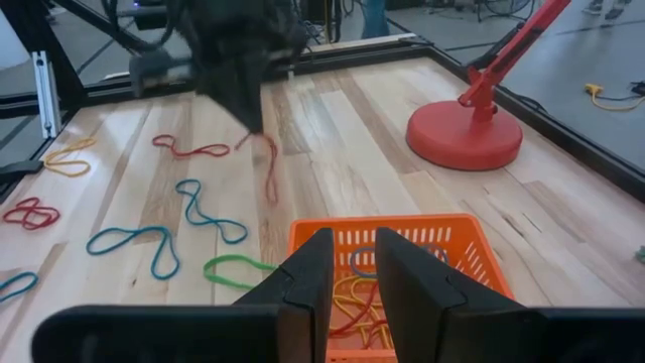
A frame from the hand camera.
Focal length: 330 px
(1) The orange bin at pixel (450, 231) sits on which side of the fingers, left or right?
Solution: To bring the tool in line with the orange bin at pixel (450, 231), nudge it right.
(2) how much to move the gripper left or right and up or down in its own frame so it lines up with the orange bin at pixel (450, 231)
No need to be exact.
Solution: To line the gripper up with the orange bin at pixel (450, 231) in its own frame, it should move 10 cm to the right and 8 cm down.
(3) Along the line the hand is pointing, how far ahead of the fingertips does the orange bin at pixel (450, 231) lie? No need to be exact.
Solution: The forward distance from the fingertips along the gripper's pointing direction to the orange bin at pixel (450, 231) is 15 cm.
